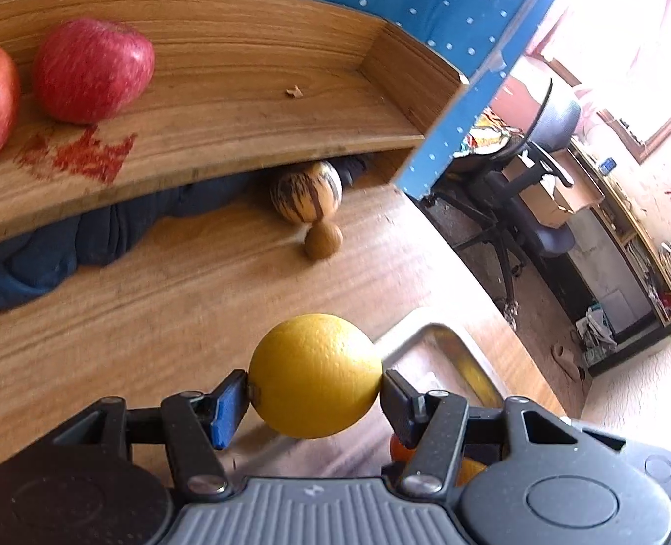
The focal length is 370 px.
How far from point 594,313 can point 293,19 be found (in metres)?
2.364

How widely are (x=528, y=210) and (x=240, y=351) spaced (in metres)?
1.442

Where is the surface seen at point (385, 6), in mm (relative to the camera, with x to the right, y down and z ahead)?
(53, -265, 291)

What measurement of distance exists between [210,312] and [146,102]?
5.45 inches

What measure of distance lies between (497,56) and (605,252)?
6.904ft

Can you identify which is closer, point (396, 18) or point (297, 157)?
point (297, 157)

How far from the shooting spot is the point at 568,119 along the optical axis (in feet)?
4.246

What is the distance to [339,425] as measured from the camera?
132mm

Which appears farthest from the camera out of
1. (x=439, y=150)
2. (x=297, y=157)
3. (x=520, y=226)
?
(x=520, y=226)

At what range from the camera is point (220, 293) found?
0.723ft

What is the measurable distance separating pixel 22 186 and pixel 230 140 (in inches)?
4.78

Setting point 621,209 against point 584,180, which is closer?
point 584,180

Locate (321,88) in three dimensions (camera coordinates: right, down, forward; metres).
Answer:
(-0.010, -0.157, 0.284)

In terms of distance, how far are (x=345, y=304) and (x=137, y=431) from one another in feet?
0.615

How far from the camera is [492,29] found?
0.319 metres

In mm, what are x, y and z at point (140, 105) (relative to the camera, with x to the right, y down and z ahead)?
(-116, -103, 183)

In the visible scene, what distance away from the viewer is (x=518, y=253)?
178.3 centimetres

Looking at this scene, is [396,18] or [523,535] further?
[396,18]

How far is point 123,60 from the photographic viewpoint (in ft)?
0.441

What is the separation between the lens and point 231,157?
19.4cm

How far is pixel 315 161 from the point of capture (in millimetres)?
256

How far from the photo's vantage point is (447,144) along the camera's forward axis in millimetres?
477

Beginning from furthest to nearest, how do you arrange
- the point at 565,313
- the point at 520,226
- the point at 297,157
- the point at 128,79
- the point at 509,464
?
the point at 565,313
the point at 520,226
the point at 297,157
the point at 128,79
the point at 509,464
